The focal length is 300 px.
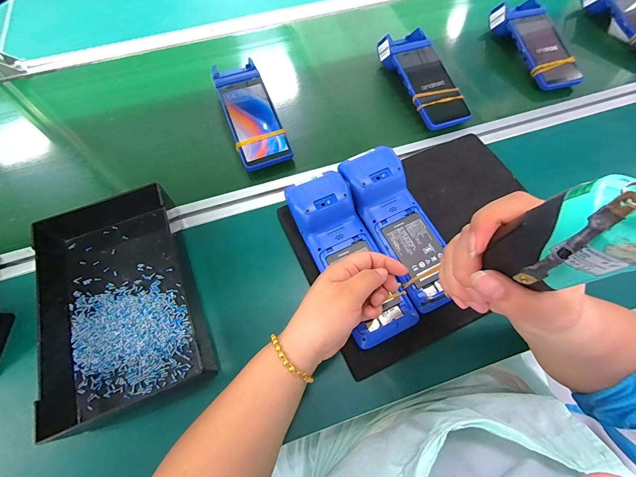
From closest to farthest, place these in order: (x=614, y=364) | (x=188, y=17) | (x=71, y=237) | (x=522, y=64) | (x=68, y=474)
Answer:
(x=614, y=364), (x=68, y=474), (x=71, y=237), (x=522, y=64), (x=188, y=17)

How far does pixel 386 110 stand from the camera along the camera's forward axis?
1.742ft

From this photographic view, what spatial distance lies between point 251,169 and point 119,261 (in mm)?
225

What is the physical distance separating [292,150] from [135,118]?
31.6 cm

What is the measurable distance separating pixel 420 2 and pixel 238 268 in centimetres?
77.6

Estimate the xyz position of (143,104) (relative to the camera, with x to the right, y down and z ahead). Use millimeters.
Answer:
(-334, -256, 572)

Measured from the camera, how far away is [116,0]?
2.313ft

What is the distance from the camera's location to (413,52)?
540 millimetres

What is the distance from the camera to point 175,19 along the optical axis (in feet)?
2.143

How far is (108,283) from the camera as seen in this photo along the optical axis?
392mm

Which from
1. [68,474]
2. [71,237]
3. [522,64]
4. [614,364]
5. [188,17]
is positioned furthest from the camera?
[188,17]

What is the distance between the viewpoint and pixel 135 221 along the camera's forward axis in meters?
0.431

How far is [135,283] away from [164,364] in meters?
0.115

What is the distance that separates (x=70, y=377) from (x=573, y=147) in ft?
2.558

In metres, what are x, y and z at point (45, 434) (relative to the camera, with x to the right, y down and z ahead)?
(-0.260, 0.187, 0.286)

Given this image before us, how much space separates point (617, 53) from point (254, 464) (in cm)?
97.3

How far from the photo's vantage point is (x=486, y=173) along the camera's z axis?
1.490 ft

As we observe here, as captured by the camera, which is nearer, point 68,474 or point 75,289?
point 68,474

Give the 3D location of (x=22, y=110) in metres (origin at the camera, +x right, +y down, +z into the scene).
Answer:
(-0.629, -0.273, 0.637)

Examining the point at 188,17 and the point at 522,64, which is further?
the point at 188,17

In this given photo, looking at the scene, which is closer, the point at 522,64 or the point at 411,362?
the point at 411,362

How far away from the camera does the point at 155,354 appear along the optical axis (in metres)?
0.353

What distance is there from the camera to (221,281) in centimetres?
39.2
